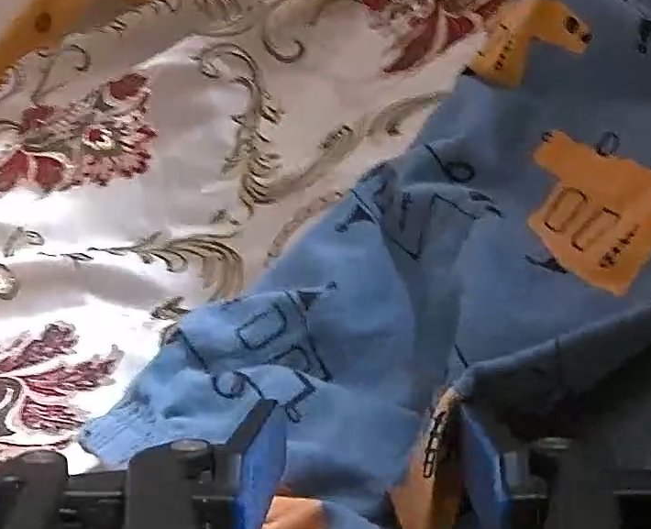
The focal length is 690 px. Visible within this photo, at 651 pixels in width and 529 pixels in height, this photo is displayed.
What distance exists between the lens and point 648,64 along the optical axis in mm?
199

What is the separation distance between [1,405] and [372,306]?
0.580 feet

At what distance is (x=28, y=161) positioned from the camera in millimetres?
449

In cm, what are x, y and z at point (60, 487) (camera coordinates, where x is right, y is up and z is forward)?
(-3.7, -3.1, 8.6)

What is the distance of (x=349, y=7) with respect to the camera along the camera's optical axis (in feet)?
1.46

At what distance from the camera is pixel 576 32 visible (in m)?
0.22

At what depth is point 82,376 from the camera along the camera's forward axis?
0.29 meters

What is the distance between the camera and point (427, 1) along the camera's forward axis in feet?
1.34

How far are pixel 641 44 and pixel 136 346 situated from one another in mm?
249

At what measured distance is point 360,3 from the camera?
44.7 cm

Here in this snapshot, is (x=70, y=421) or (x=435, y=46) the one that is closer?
(x=70, y=421)

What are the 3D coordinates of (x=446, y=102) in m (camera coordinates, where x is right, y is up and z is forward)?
(0.049, 0.066, 0.267)

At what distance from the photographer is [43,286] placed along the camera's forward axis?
0.38m

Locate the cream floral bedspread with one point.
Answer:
(145, 55)

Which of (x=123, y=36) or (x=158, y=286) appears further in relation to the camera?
(x=123, y=36)

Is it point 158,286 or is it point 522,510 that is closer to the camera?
point 522,510

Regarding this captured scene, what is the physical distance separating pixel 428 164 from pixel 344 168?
100 millimetres

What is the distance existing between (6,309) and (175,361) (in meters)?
0.20
